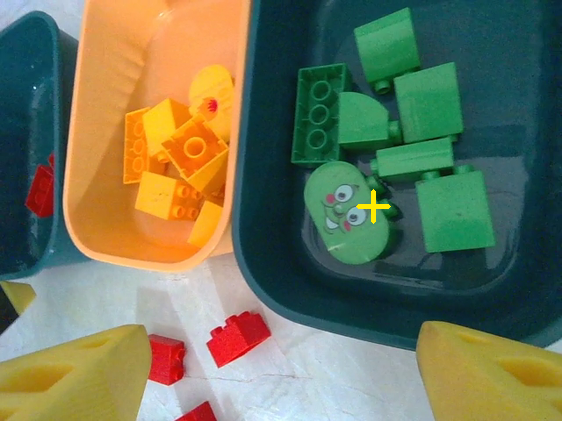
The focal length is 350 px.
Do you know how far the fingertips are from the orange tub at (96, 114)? 273 mm
